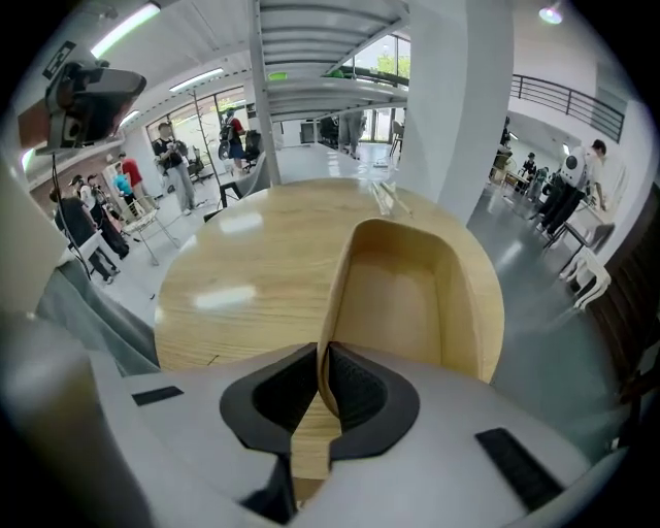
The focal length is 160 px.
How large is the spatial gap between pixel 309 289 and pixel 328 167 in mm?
1015

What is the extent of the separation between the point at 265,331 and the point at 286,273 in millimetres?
83

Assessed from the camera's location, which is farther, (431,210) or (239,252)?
(431,210)

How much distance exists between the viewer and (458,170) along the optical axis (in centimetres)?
32.5

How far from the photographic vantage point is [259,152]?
3.409 metres

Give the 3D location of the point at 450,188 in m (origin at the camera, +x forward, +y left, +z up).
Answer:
(0.366, -0.355, 0.227)

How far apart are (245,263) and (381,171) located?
8.311ft

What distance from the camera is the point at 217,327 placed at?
6.15 inches

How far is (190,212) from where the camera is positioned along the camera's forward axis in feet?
6.732

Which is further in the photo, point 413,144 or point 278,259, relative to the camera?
point 413,144

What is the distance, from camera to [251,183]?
2.954 feet

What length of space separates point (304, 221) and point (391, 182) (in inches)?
19.88

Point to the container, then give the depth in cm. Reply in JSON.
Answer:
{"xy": [403, 300], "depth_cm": 15.3}

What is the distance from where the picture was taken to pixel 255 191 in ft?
2.059

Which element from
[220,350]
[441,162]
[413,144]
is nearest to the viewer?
[220,350]

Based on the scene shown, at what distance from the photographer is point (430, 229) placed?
282 millimetres

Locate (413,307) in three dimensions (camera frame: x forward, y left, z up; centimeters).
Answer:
(15.0, -8.7, -4.5)

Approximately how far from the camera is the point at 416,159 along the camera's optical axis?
1.372ft
